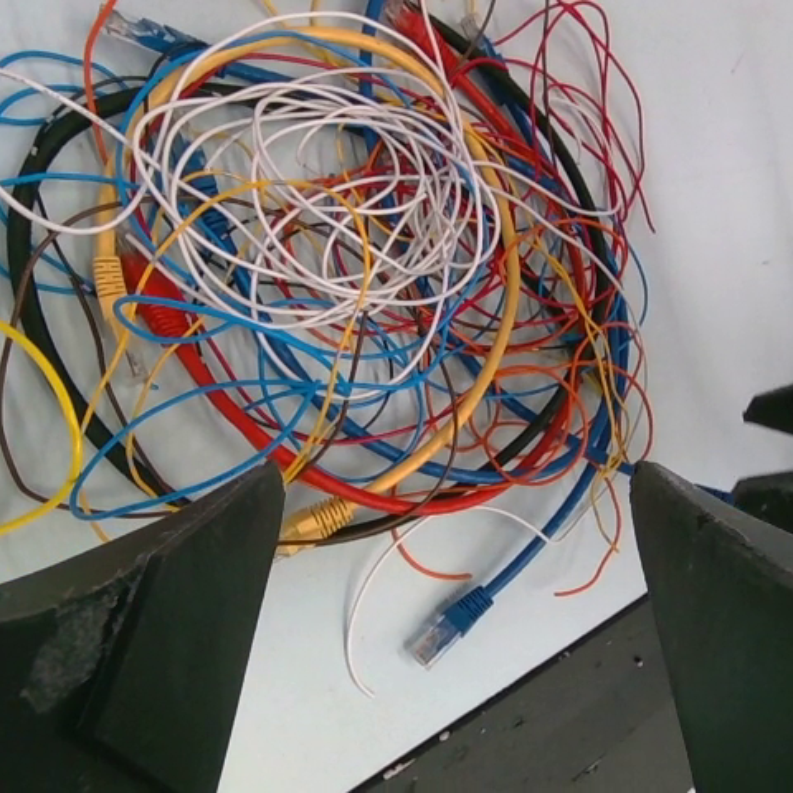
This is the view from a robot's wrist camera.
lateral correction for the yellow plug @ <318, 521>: Left
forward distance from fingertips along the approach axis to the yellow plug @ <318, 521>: 1.6 inches
